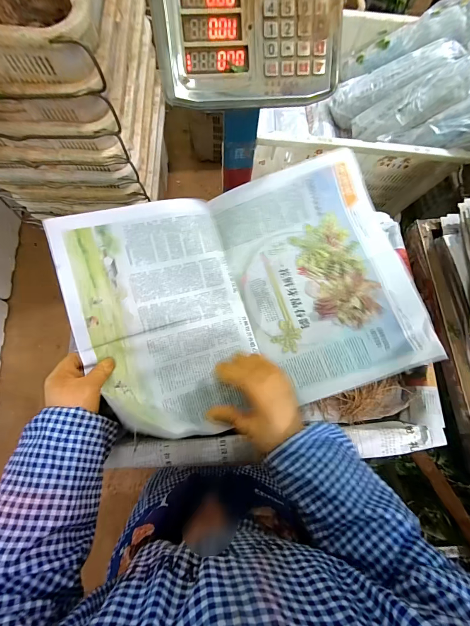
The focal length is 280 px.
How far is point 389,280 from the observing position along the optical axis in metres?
0.472

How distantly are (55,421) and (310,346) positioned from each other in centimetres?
37.7

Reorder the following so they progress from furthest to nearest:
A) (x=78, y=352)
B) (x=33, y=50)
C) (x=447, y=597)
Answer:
(x=33, y=50), (x=78, y=352), (x=447, y=597)

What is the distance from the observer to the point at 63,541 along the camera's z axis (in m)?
0.310

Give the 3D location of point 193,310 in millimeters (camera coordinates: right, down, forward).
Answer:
(-69, -4, 479)

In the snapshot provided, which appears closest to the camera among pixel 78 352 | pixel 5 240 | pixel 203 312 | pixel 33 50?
pixel 78 352

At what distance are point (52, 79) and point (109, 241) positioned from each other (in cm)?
45.3

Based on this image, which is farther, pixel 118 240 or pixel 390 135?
pixel 390 135

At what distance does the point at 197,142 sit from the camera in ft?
4.860

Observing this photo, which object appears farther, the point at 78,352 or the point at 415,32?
the point at 415,32

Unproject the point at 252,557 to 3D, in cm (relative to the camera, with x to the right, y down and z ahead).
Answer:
(1.5, 21.0, 24.4)

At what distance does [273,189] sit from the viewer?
0.501 metres

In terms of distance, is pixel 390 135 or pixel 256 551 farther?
pixel 390 135

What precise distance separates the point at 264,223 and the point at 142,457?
0.435 metres

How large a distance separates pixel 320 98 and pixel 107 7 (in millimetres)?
635

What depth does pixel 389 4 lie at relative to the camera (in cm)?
156.1

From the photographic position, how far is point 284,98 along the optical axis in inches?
15.48

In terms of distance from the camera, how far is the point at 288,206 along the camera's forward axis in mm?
505

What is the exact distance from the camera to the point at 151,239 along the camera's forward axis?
0.464 meters

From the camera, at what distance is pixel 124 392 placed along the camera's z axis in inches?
16.98

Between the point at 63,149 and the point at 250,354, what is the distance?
77.6 cm

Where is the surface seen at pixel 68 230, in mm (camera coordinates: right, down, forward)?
(-252, -124, 429)

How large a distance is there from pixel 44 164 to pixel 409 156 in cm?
100.5
